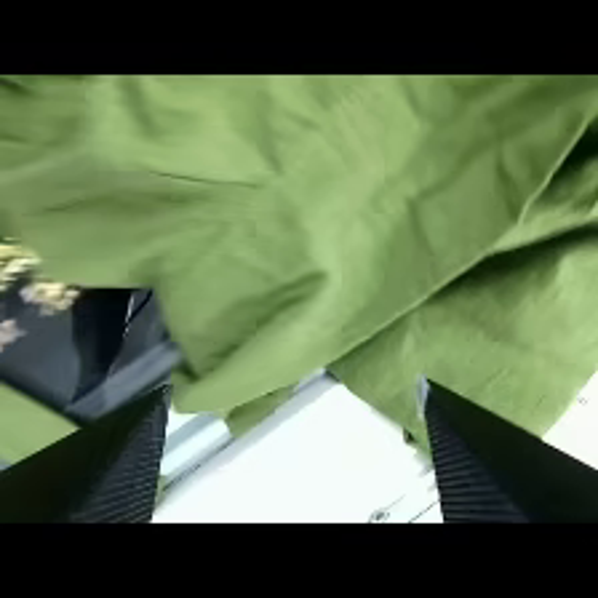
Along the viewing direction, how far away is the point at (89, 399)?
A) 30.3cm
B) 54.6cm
A
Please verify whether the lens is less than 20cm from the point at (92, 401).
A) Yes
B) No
B
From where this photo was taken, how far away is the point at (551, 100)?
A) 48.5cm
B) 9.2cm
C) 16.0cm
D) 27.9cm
D
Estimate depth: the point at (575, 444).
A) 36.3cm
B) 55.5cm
A
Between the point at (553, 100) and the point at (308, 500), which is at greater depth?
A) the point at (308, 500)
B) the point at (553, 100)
A
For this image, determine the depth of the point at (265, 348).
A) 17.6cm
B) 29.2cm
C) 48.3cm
B
